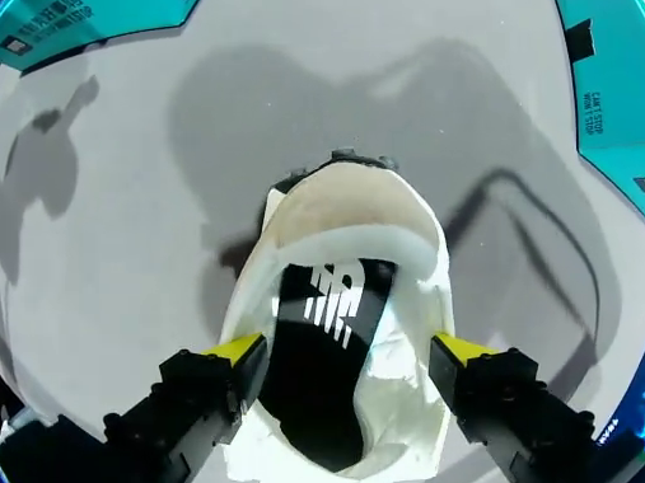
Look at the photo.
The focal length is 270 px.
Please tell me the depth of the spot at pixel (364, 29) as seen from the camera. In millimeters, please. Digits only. 159
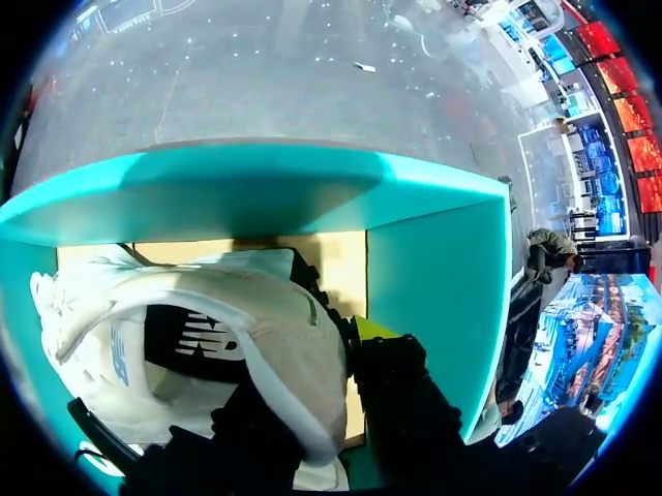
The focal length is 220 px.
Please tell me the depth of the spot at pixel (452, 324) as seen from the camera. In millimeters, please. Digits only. 101
